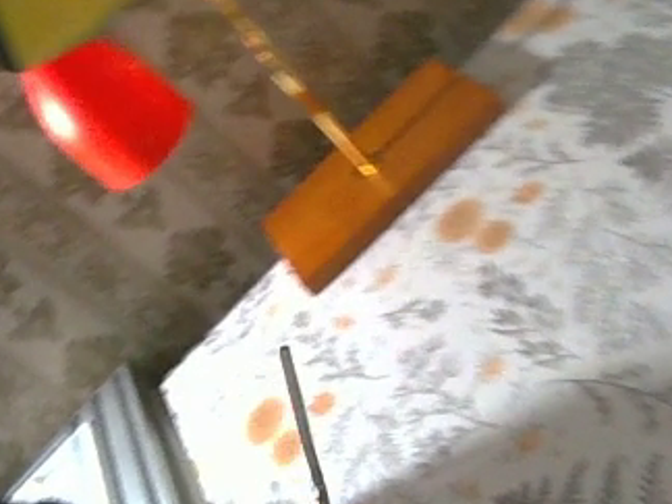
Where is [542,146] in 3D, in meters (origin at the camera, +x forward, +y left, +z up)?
(0.581, -0.148, 0.076)

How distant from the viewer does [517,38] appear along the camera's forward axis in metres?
0.686

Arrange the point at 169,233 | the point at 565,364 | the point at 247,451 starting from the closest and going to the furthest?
the point at 565,364
the point at 247,451
the point at 169,233

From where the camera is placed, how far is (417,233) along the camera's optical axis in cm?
61.2

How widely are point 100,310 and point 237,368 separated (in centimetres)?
17.5

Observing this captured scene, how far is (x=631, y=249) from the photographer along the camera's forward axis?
1.552 feet

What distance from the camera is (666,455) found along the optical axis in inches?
15.22

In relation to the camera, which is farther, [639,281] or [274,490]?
[274,490]

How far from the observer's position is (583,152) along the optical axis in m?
0.548

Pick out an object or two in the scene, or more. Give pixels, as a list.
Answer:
- key [305, 434]

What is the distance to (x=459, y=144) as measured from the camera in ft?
2.070

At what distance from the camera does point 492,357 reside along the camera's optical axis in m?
0.492

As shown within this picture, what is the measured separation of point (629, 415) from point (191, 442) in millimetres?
351

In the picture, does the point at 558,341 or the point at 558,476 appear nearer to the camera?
the point at 558,476

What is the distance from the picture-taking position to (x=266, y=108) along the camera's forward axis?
74.2 centimetres

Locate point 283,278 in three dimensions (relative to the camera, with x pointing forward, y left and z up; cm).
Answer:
(69.4, 4.5, -2.3)

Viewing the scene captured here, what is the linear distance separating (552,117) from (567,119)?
0.014 m

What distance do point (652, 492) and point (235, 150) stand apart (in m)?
0.485
